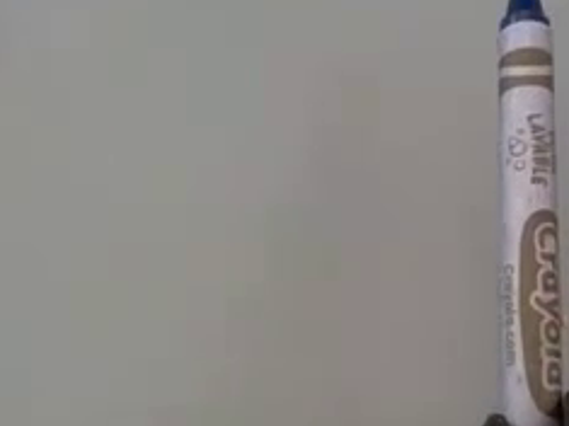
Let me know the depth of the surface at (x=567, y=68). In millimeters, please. 155 mm
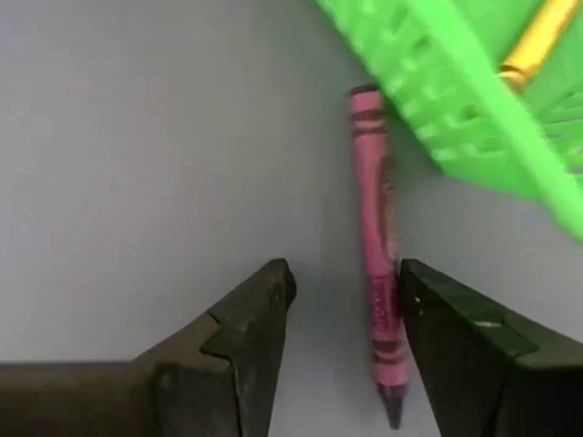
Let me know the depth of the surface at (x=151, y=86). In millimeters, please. 99 mm
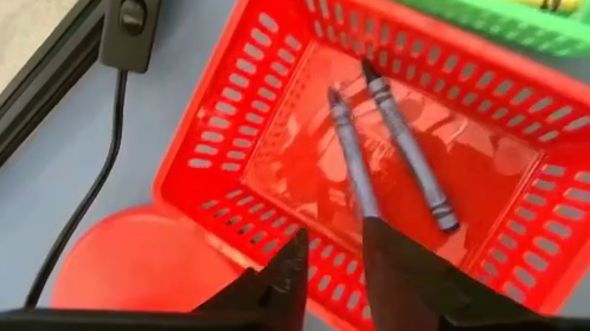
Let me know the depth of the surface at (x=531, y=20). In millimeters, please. 125 mm
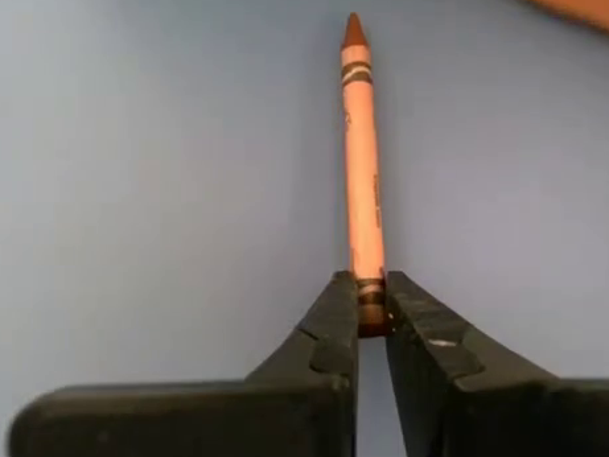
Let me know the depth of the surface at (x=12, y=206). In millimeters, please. 120 mm
